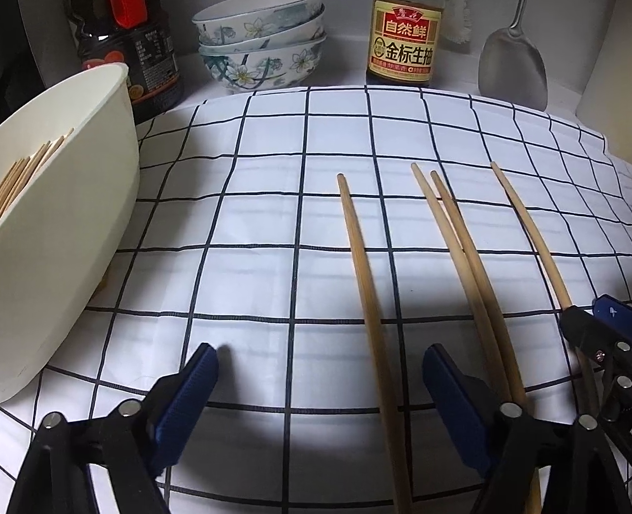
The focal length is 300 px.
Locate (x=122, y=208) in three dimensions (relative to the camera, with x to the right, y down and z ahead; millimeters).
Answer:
(-106, -28, 140)

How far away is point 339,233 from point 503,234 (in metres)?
0.100

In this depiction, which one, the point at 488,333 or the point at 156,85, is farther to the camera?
the point at 156,85

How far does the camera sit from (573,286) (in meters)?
0.134

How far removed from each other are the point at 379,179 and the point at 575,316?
0.141 meters

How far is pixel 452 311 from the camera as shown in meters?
0.130

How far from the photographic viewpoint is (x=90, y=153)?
9.9 centimetres

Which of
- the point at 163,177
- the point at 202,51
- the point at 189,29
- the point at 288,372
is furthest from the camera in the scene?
the point at 189,29

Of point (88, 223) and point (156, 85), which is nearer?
point (88, 223)

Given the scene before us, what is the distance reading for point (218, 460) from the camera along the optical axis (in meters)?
0.093

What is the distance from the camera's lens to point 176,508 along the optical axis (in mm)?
78

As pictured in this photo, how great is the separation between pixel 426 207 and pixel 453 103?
0.122 meters

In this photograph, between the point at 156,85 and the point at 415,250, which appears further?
the point at 156,85

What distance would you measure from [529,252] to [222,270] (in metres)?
0.173

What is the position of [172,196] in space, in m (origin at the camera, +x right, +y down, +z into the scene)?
(-0.092, -0.039, 0.175)

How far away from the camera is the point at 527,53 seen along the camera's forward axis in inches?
7.87

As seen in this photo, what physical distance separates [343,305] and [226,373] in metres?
0.059

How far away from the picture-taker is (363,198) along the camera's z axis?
0.564 feet

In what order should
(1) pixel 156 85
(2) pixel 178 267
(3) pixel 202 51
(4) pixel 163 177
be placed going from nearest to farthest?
(2) pixel 178 267 < (4) pixel 163 177 < (3) pixel 202 51 < (1) pixel 156 85

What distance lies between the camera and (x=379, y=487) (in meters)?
0.088

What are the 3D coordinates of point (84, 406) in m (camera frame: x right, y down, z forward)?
(-0.111, 0.070, 0.099)

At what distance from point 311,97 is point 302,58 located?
0.042 metres

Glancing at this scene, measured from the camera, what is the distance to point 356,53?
28.4 cm
